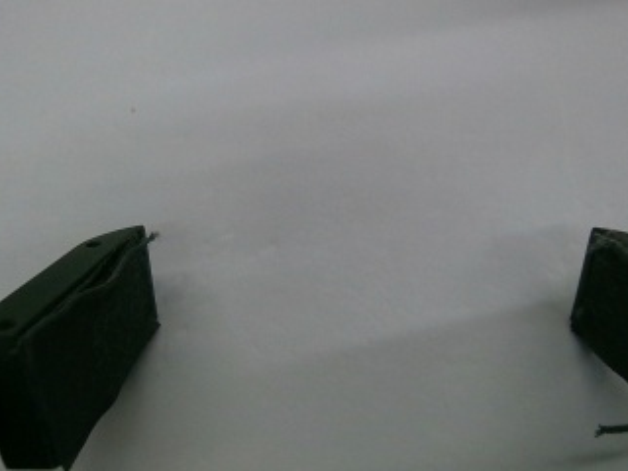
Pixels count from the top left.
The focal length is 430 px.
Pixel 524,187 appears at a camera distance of 10.9 cm.
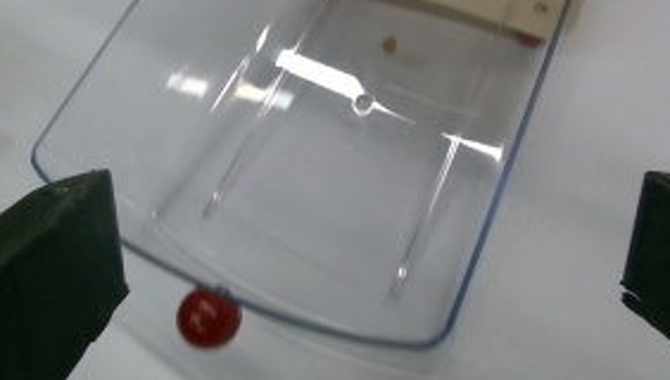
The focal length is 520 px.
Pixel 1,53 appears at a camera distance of 26.0 cm.
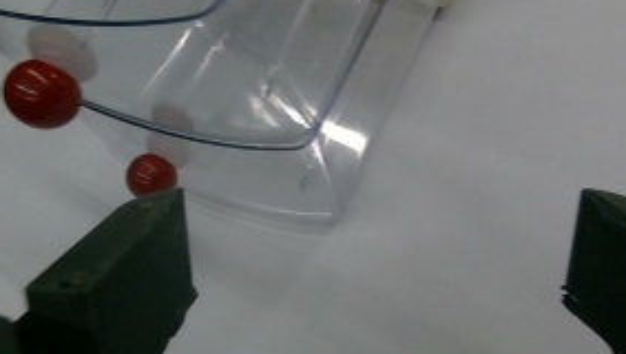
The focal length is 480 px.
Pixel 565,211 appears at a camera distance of 17.8 cm.
